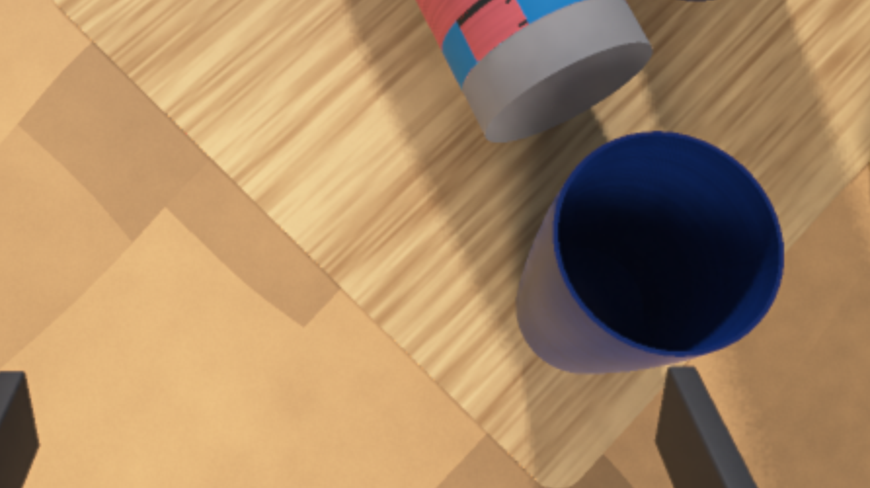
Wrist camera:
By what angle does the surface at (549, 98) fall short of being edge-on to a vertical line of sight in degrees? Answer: 0
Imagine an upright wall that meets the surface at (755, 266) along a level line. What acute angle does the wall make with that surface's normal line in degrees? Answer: 87
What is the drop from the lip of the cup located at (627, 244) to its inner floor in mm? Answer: 68
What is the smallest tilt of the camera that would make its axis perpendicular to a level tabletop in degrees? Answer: 18
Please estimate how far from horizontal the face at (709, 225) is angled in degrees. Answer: 85
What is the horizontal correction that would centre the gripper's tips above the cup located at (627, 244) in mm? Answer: 88
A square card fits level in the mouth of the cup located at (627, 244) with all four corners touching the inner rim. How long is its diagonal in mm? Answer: 51
